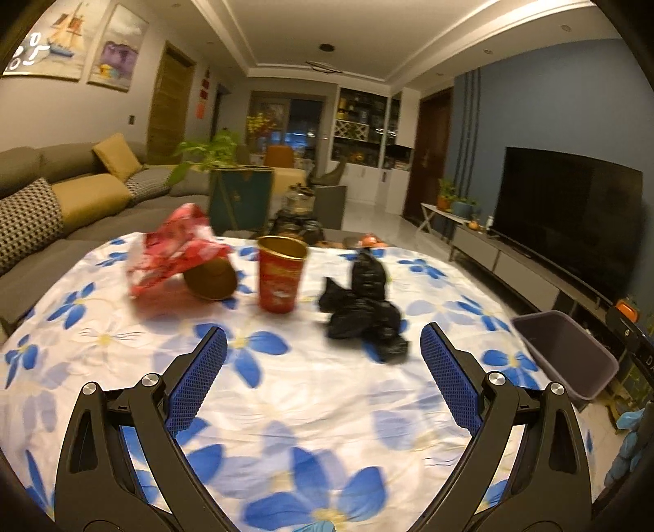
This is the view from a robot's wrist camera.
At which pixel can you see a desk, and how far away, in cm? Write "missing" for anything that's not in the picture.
(327, 409), 18 cm

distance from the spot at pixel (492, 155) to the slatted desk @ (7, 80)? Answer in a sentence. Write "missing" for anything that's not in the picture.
missing

